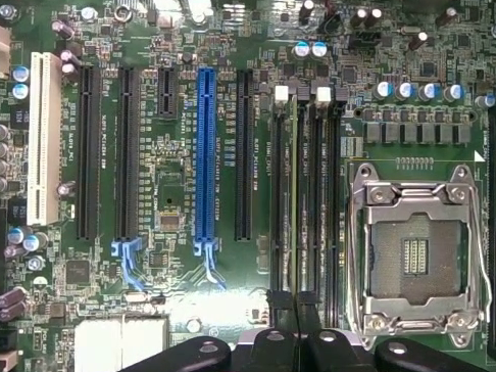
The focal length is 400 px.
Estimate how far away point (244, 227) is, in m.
0.218
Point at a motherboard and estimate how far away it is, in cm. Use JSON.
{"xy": [346, 149], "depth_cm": 22.5}
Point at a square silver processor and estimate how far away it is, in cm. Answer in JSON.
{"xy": [413, 283], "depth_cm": 22.3}
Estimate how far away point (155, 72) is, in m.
0.218
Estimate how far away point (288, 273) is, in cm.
22.0
